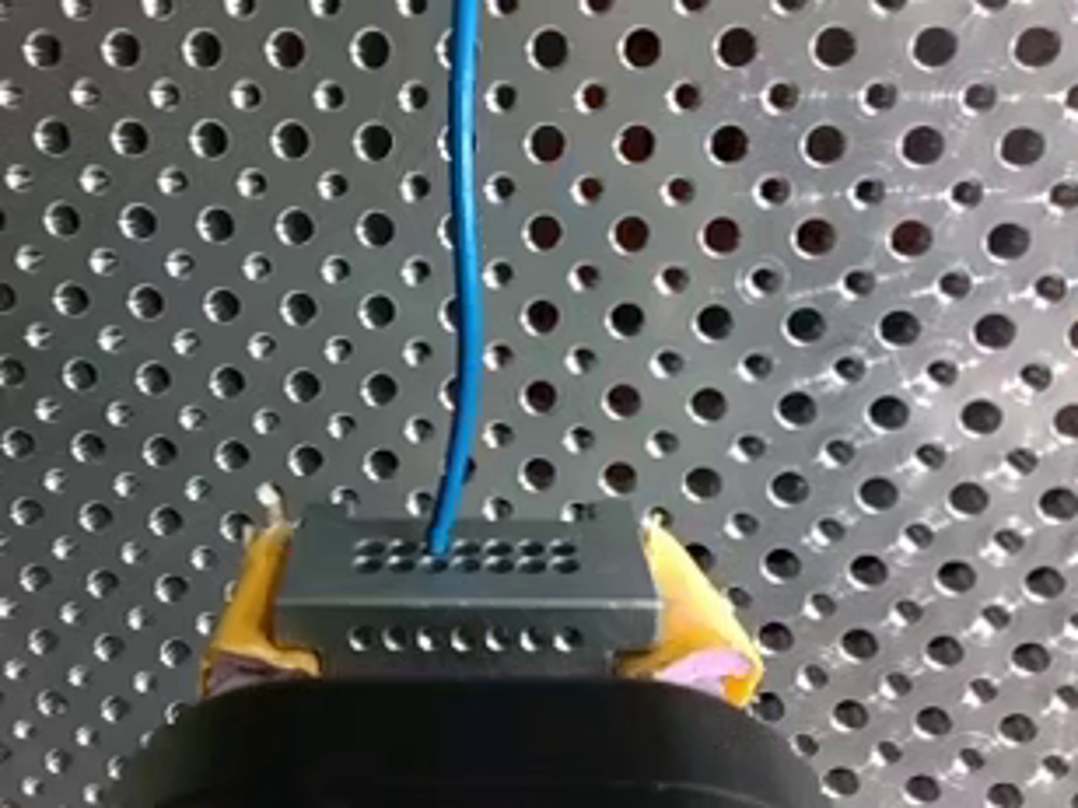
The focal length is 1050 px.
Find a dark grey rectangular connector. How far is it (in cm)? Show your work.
Location: (537, 603)
Endpoints: (281, 589), (656, 589)
Apparent span = 656 - 281 = 375 px
Real span ≈ 4.0 cm
Depth = focal length × real span / apparent span = 1050 × 4.0 / 375 = 11.2 cm
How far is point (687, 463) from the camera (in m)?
0.257
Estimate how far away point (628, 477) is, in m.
0.265
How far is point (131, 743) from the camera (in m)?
0.310
